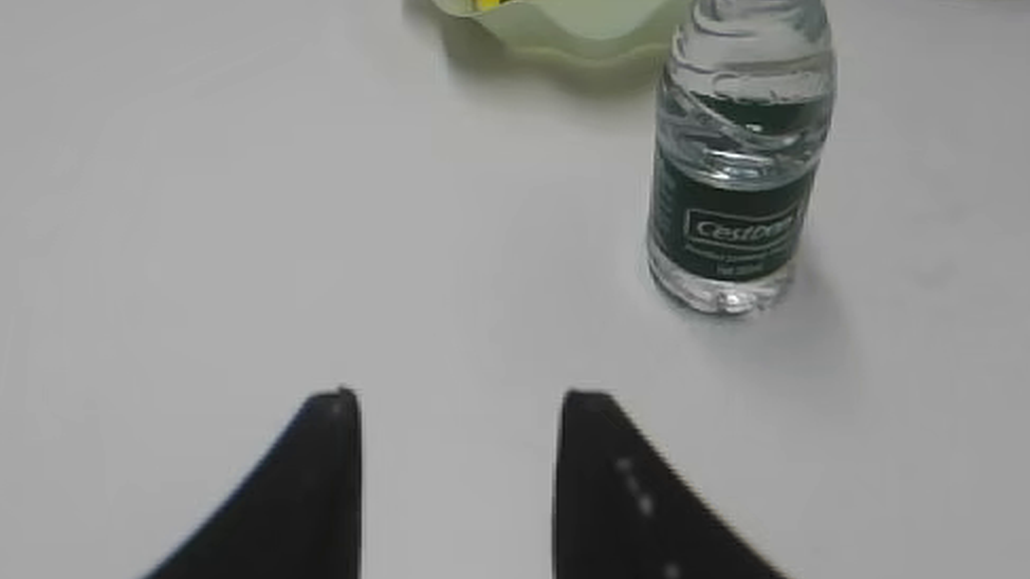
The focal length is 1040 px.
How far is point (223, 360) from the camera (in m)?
0.42
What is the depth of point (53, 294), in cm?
45.9
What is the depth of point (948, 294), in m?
0.41
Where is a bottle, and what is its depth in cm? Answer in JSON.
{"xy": [749, 79], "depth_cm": 32.8}
